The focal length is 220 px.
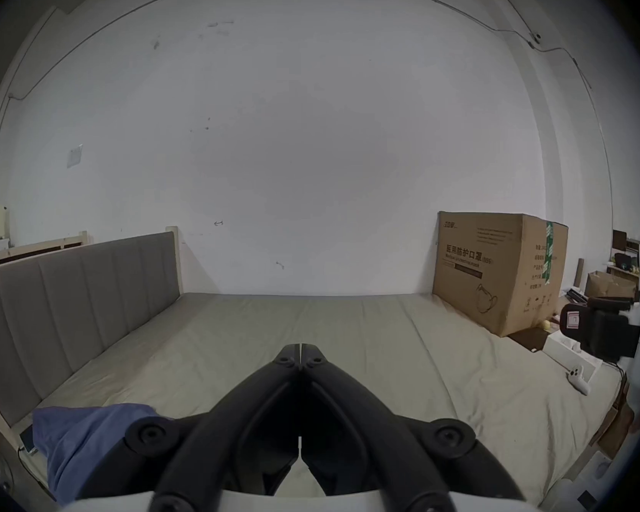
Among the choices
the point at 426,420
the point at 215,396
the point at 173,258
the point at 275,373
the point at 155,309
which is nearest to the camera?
the point at 275,373

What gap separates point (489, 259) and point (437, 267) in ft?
1.444

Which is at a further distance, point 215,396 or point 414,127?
point 414,127

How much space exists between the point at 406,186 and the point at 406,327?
752 millimetres

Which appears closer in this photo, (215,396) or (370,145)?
(215,396)

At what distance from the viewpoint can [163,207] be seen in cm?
100.4

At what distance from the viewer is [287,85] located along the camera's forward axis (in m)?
0.950

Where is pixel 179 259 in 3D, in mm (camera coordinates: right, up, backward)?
(-789, -23, -1056)

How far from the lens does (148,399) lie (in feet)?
1.079

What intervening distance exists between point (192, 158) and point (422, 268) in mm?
1458

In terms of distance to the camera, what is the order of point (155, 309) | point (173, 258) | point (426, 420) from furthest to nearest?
1. point (173, 258)
2. point (155, 309)
3. point (426, 420)

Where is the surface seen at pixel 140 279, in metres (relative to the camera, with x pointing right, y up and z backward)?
(-0.733, -0.103, -0.689)

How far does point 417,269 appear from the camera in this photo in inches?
47.75

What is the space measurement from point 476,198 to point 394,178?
60.6 cm

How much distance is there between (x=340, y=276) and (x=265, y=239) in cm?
44.4

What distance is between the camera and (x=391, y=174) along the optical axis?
109.8 centimetres

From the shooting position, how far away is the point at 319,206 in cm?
110.1

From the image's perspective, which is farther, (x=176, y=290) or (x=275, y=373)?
(x=176, y=290)

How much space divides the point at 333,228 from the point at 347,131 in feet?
1.748

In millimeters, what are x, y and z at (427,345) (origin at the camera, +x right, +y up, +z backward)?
(380, -312, -666)

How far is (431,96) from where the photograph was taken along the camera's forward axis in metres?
0.999

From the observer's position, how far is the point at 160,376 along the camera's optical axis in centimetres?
42.2

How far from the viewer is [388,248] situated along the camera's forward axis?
1175 mm
